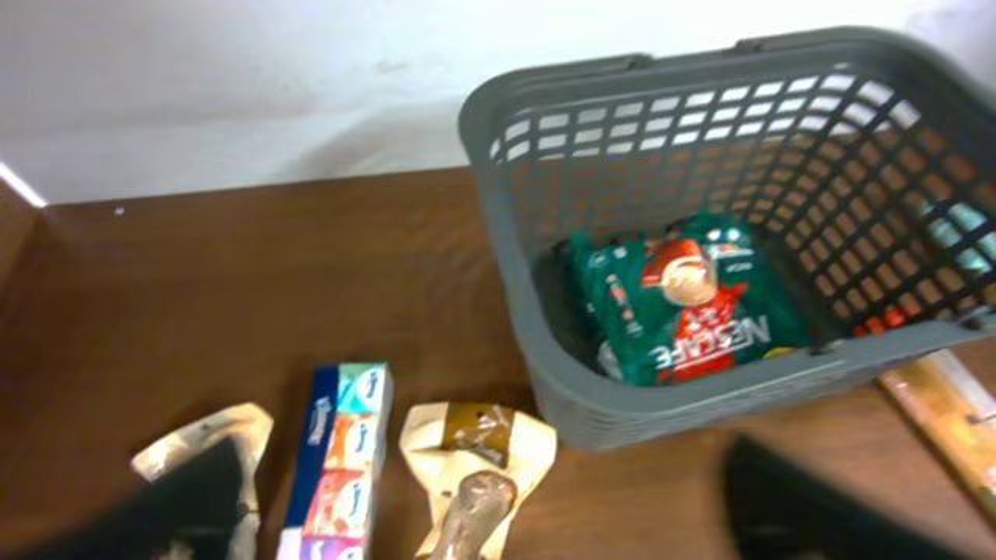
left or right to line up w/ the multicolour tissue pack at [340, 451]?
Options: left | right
left
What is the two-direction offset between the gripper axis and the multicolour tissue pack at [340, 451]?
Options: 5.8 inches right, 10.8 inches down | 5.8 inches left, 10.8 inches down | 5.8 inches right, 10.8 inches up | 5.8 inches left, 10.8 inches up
5.8 inches left, 10.8 inches down
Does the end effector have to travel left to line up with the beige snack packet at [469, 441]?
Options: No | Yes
Yes
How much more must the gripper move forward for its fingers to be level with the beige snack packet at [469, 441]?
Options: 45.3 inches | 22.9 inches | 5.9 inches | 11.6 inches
11.6 inches
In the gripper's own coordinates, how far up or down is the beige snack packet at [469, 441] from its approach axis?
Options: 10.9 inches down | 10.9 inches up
10.9 inches down
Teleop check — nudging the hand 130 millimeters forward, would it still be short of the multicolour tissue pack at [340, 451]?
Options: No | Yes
Yes
